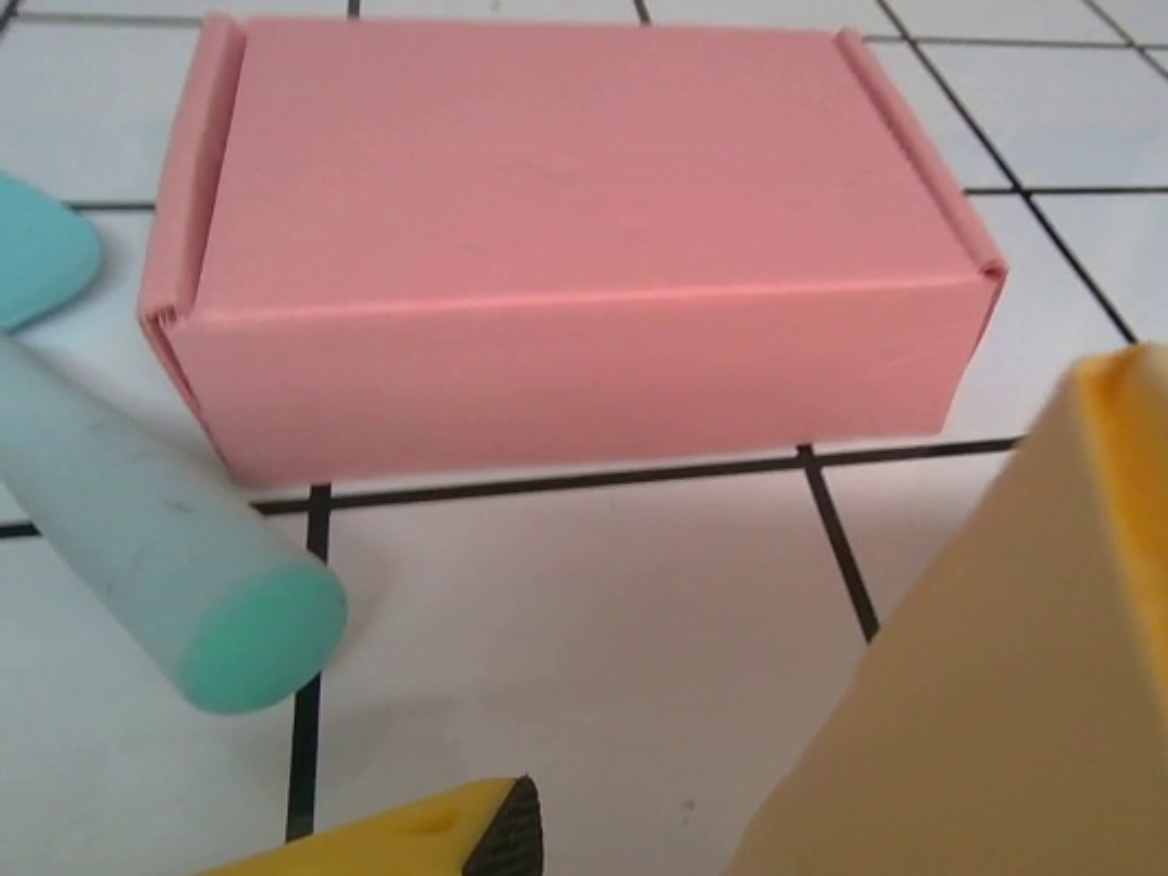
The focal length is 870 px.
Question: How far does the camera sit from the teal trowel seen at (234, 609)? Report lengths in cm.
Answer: 11.5 cm

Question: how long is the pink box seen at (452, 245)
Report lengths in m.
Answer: 0.154 m

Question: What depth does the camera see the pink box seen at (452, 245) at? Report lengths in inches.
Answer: 6.0 in

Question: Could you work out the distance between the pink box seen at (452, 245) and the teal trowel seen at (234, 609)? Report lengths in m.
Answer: 0.074 m

